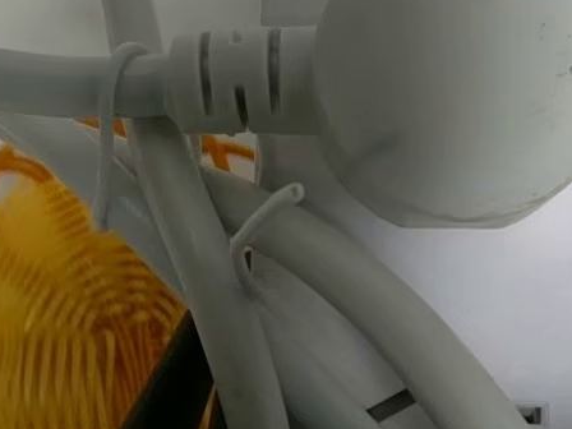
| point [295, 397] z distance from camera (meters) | 0.096 |
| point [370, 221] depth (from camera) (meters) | 0.105 |
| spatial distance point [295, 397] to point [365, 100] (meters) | 0.035 |
